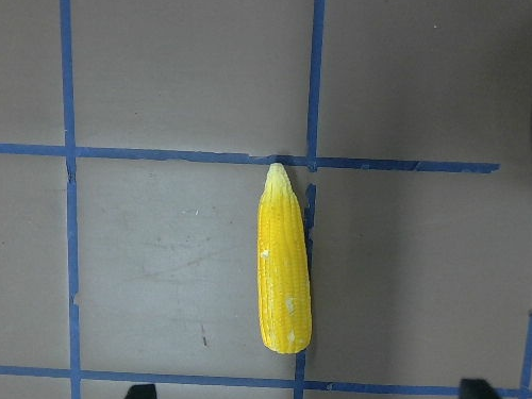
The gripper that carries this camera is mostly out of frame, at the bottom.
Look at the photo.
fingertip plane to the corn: 29.5 centimetres
